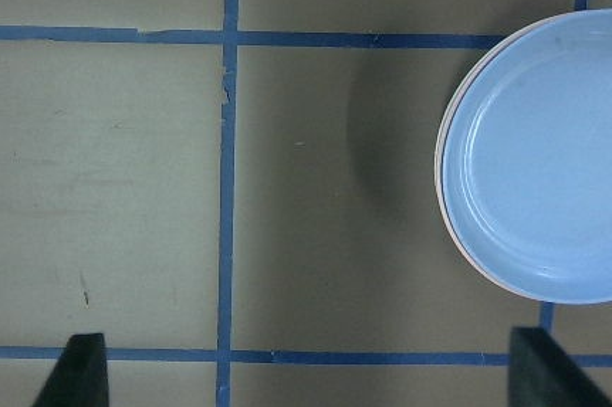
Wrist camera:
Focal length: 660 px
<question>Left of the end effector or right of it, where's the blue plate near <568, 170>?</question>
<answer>Right</answer>
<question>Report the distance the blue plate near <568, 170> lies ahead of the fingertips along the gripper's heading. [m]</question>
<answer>Approx. 0.312 m</answer>
